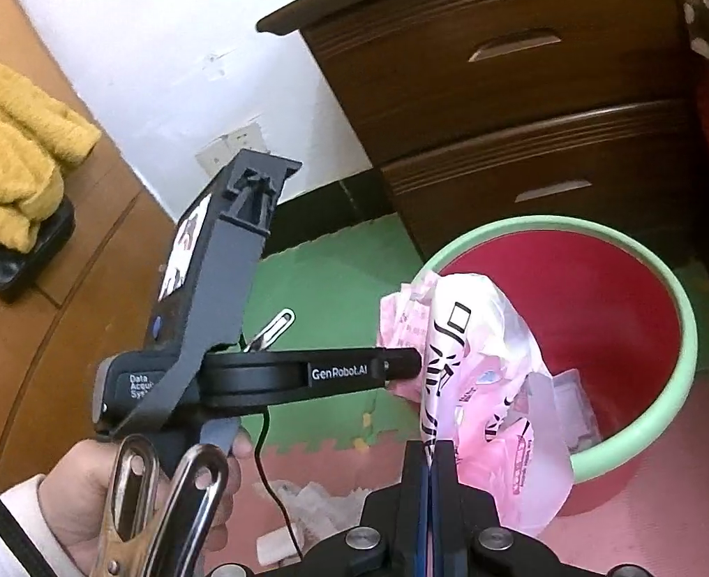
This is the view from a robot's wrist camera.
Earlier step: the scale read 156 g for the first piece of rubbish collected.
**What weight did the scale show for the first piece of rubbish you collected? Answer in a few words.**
156 g

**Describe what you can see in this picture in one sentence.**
A pink and white plastic bag is held at the rim of a red bin with a green edge, beside a dark wooden cabinet, while a hand holds another black gripper device on the left.

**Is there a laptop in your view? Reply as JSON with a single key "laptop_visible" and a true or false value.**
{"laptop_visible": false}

**Given 20 cm, is the dark wooden two-drawer cabinet at pixel column 516, row 105 nearer the camera than that?**
Nope.

**Along the optical axis, what's the offset from the spot at pixel column 586, row 469 to the spot at pixel column 320, row 425 (cm)?**
45.8 cm.

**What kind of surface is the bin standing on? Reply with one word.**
Floor

